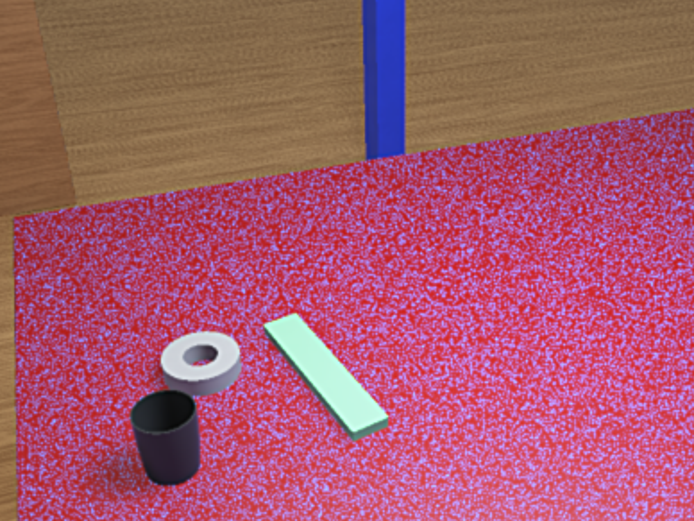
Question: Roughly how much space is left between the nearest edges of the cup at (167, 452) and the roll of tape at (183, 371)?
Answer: 6.1 cm.

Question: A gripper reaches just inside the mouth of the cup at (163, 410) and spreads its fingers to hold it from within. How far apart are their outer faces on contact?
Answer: 4.9 cm.

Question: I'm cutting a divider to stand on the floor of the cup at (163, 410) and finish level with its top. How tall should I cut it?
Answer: 5.8 cm.

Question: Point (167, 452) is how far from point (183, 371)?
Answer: 12.4 cm.

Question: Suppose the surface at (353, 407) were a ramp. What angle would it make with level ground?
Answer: 0°.

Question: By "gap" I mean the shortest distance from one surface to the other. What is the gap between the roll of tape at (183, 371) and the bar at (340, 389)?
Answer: 3.7 cm.

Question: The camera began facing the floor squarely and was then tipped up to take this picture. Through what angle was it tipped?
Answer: 57°.

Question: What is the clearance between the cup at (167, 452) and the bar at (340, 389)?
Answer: 11.5 cm.

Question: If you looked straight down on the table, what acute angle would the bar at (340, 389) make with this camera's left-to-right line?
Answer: 61°.

